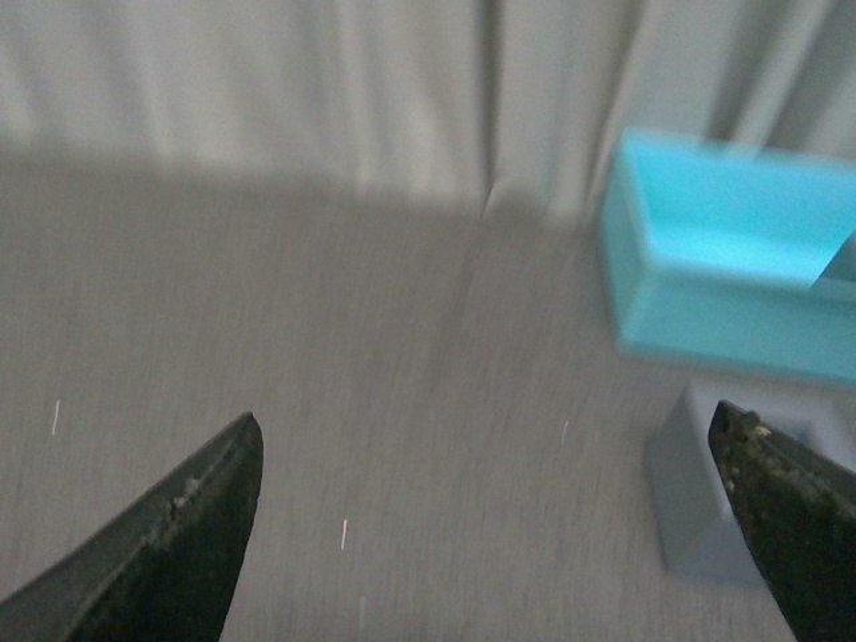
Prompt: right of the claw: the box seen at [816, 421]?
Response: yes

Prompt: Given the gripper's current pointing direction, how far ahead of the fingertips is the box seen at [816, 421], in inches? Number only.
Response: 6.8

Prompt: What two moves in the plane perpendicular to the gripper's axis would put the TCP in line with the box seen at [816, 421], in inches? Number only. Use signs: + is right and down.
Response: [9.0, 5.7]

